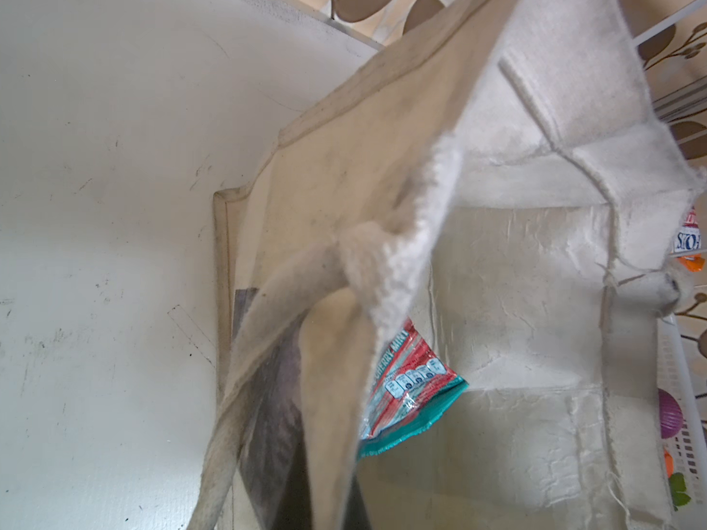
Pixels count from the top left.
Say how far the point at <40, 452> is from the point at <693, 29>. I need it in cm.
approx. 96.1 centimeters

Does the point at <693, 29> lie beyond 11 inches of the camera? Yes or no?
yes

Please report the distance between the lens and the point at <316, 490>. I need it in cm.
approx. 6.7 centimeters

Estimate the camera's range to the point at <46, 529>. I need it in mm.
approx. 203 millimeters

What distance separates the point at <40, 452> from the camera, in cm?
approx. 20.9 centimeters

